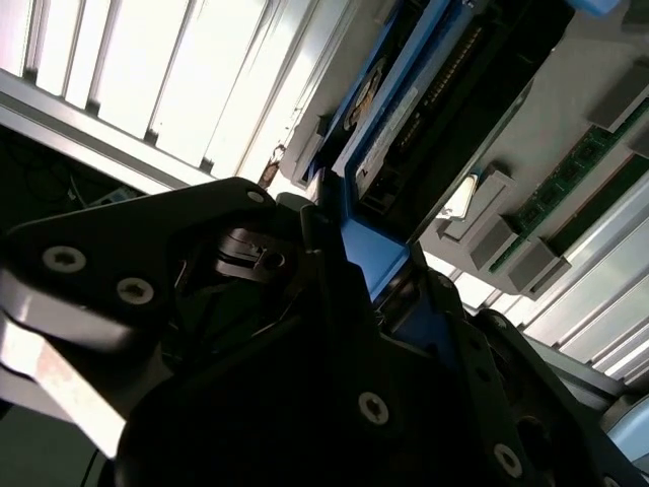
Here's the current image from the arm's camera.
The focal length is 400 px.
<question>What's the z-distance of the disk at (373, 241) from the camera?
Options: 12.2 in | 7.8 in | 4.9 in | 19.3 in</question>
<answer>4.9 in</answer>
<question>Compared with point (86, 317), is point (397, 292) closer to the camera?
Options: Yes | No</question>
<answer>No</answer>
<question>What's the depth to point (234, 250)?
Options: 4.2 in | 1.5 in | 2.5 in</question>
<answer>4.2 in</answer>
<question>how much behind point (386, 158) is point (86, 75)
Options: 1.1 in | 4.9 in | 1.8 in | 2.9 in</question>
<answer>4.9 in</answer>
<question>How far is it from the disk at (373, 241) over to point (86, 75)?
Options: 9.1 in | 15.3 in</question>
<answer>9.1 in</answer>
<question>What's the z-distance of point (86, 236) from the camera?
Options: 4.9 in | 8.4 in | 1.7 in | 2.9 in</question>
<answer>2.9 in</answer>
